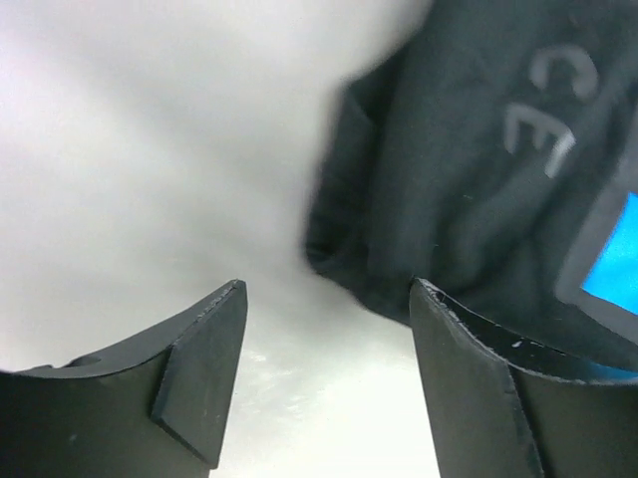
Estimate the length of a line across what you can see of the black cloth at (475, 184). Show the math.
Physical size ≈ 12.0 cm
Endpoints: (318, 184), (603, 184)
Apparent size = 603 - 318 = 285 px
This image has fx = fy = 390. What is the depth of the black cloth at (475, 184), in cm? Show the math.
Depth = focal length · physical size / apparent size = 390 · 12.0 / 285 = 16.4 cm
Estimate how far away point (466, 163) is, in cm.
16.0
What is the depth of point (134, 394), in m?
0.067
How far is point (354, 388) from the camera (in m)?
0.187
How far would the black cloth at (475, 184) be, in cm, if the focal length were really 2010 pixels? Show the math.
Depth = focal length · physical size / apparent size = 2010 · 12.0 / 285 = 84.6 cm
